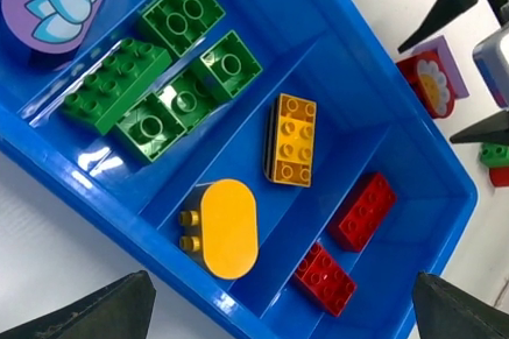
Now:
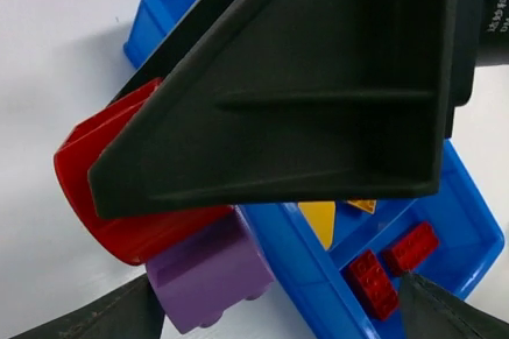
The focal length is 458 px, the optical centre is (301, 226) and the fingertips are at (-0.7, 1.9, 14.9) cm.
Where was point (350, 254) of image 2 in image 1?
[290, 260]
